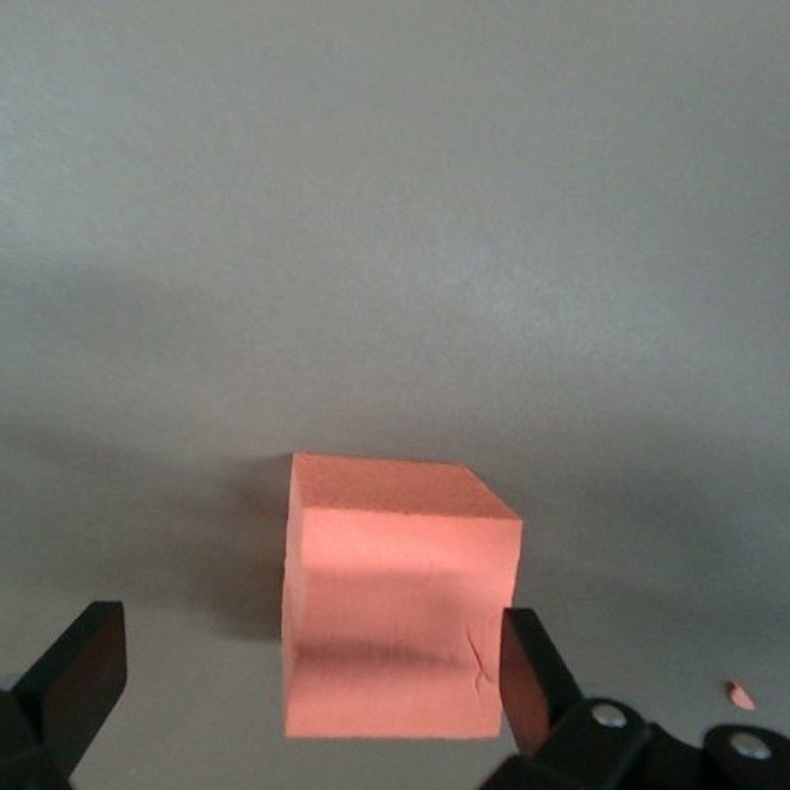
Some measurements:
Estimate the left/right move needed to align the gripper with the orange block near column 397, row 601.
Right by 2.1 cm
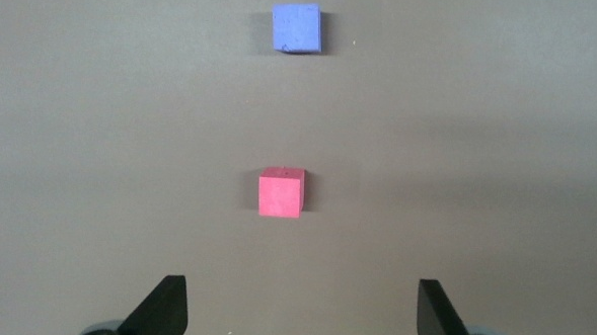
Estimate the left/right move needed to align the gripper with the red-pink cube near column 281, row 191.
Left by 5.7 cm
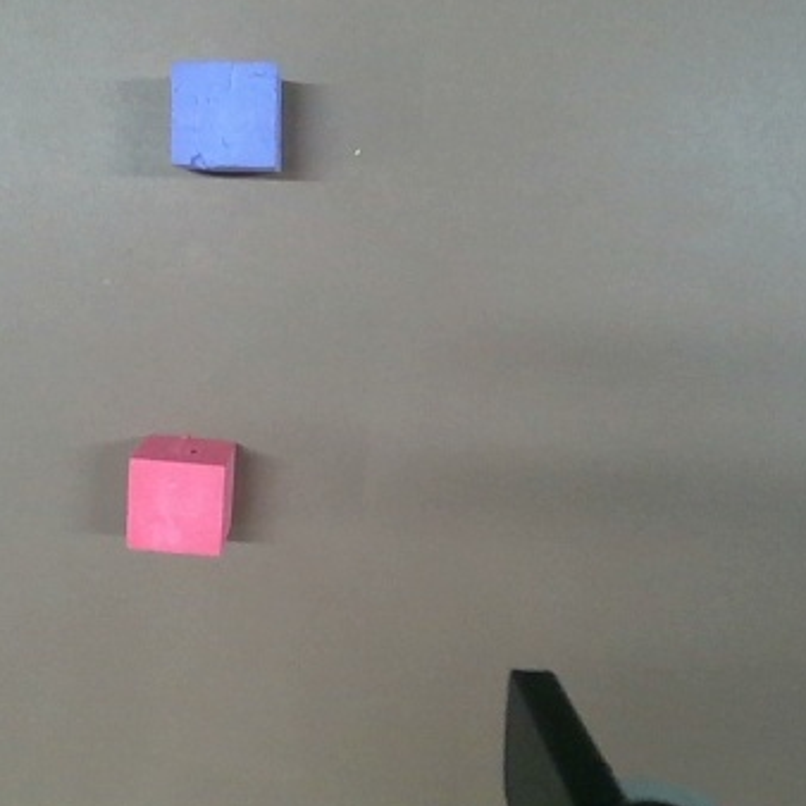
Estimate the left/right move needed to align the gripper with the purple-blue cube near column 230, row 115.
Left by 2.7 cm
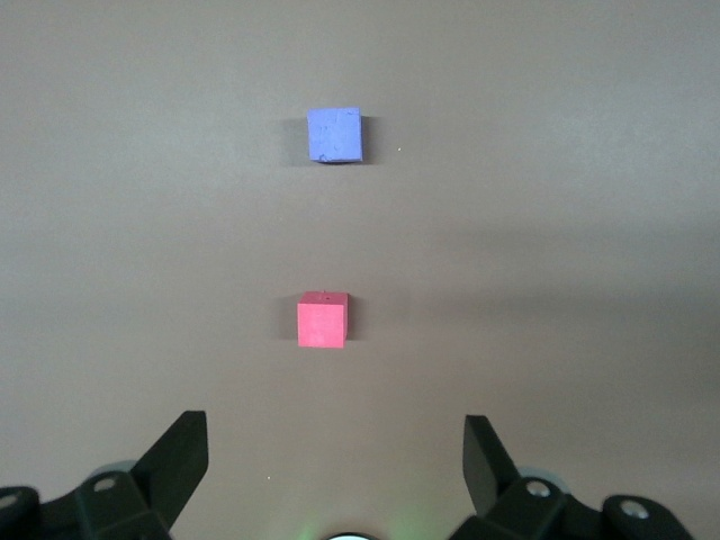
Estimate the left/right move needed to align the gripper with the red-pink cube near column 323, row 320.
Left by 4.2 cm
